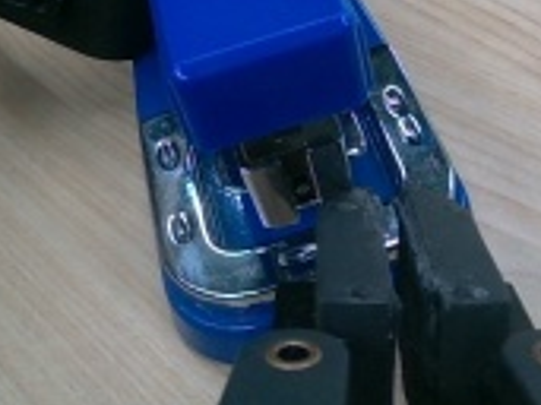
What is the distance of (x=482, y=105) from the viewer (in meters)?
0.14

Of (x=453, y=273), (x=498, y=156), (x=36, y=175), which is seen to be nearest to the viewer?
(x=453, y=273)

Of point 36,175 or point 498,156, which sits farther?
point 36,175

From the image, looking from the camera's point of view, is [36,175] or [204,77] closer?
[204,77]

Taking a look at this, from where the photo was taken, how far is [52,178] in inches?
6.20

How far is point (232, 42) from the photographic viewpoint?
8.8cm

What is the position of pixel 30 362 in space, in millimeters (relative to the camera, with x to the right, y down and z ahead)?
(-45, 30, 132)

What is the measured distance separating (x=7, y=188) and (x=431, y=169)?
9.9 centimetres

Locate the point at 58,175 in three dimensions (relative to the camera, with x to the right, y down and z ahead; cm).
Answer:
(-4.7, -0.6, 15.7)

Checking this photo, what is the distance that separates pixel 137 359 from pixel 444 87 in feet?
0.28

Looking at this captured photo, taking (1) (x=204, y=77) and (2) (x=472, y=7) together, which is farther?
(2) (x=472, y=7)

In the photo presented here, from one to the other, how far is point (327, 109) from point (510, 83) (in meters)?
0.08

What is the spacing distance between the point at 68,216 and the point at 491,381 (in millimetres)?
105

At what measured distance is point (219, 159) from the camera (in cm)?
12.5

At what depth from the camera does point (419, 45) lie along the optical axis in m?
0.16

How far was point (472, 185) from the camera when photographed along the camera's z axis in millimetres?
133

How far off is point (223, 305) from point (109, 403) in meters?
0.03

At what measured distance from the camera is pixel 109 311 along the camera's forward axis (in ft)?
0.44

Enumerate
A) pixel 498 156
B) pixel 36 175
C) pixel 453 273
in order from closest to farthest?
pixel 453 273 → pixel 498 156 → pixel 36 175

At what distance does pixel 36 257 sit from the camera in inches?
5.73

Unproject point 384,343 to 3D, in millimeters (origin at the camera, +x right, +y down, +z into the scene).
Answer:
(13, 15, 74)

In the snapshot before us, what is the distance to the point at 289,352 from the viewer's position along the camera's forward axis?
2.77 inches

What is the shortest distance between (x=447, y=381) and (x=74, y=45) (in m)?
0.11
